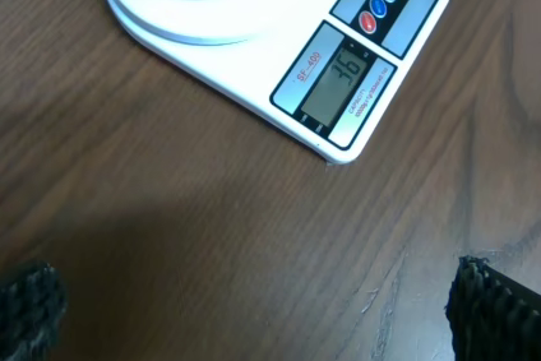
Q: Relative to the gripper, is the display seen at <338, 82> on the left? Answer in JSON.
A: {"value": false}
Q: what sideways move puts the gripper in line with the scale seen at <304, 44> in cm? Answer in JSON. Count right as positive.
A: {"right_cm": 2.7}
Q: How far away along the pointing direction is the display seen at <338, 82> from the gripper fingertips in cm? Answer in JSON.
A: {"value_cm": 17.0}
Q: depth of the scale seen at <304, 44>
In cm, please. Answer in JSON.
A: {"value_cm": 25.4}
